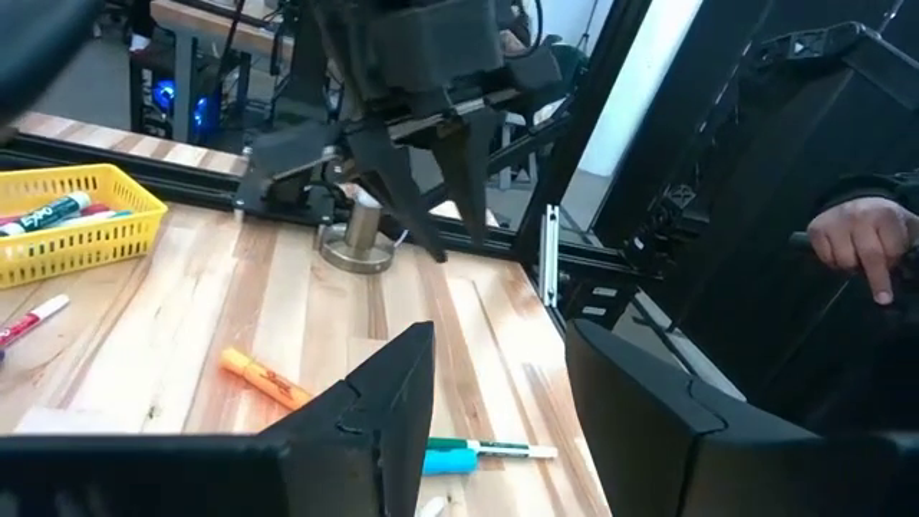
If the orange marker at (279, 388) tows the yellow-green marker at (503, 450) behind it, which way is the pair heading in the image, right or left?
1. right 2. left
=> 2
If a robot mixed up left and right and fetched what it thought was the right one of the yellow-green marker at (503, 450) and the orange marker at (279, 388) in this image, which would it bring, the orange marker at (279, 388) or the yellow-green marker at (503, 450)?
1. the orange marker 2. the yellow-green marker
=> 1
